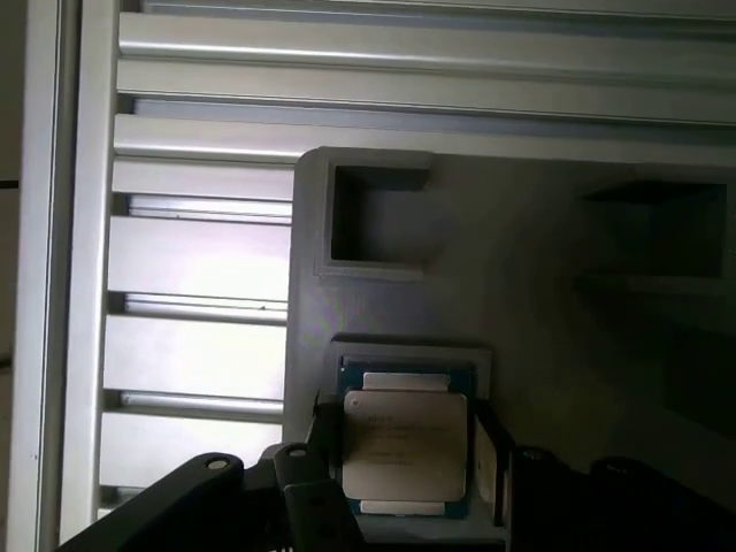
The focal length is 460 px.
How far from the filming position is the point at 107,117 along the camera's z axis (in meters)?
0.179

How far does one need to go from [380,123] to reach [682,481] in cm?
18.1

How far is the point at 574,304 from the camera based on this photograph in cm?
17.1

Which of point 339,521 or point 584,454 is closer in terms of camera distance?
point 339,521

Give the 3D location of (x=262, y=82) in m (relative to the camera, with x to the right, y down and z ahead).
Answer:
(-0.042, -0.078, 0.178)

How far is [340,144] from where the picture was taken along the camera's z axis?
177mm

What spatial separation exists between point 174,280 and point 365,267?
9.0 centimetres

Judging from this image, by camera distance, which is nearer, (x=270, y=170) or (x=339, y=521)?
(x=339, y=521)

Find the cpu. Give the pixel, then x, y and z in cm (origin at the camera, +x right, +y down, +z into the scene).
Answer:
(405, 443), at (1.2, 5.5, 15.4)

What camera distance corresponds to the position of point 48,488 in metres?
0.185

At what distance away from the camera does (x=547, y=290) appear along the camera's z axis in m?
0.171

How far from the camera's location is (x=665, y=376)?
0.560ft

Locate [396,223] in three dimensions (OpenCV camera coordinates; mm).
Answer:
(10, -22, 171)

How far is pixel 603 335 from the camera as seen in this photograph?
0.560 feet

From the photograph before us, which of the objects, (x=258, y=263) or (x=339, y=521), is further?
(x=258, y=263)

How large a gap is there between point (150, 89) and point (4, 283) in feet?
4.174

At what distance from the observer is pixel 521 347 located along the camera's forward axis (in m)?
0.171

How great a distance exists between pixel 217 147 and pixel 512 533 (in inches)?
6.39

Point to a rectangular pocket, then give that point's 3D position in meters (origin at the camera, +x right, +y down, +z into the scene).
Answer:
[374, 219], at (0.002, -0.023, 0.171)
